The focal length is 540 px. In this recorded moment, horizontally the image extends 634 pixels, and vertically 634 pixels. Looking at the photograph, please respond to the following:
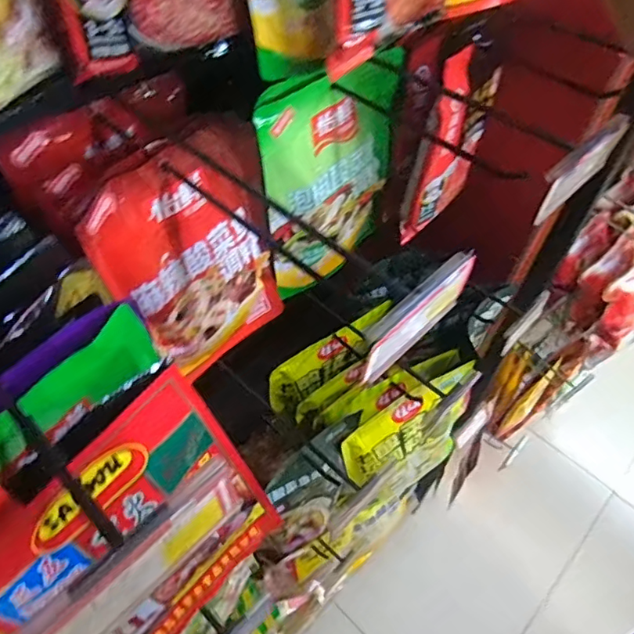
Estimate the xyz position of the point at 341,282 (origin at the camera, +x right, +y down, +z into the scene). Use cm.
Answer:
(3.8, -5.4, 84.5)

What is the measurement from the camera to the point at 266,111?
47.2cm

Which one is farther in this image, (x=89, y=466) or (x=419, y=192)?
(x=419, y=192)

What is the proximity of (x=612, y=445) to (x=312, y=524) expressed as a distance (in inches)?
48.85

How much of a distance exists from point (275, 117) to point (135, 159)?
5.25 inches

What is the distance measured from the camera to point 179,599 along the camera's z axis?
410 mm

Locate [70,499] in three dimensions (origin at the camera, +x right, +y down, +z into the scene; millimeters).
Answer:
(-133, 98, 286)

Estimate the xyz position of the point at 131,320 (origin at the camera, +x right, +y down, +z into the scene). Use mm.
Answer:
(-120, 2, 342)

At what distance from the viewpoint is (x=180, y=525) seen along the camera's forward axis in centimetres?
21.9

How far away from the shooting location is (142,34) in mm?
376

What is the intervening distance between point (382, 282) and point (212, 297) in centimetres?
38.6

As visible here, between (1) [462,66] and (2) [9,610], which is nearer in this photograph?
(2) [9,610]

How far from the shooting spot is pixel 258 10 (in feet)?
1.32

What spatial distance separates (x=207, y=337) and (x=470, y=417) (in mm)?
587

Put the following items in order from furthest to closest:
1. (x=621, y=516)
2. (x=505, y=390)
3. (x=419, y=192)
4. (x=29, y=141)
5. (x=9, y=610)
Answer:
(x=621, y=516) > (x=505, y=390) > (x=419, y=192) > (x=29, y=141) > (x=9, y=610)

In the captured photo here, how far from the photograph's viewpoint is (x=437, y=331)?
83.9cm

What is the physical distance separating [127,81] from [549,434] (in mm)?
1629

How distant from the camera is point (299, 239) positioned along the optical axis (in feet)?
1.96

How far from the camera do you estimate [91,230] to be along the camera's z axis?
398mm

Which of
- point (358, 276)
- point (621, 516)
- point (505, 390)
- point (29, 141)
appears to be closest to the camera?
point (29, 141)

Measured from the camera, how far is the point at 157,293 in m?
0.47

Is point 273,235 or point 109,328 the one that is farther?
point 273,235
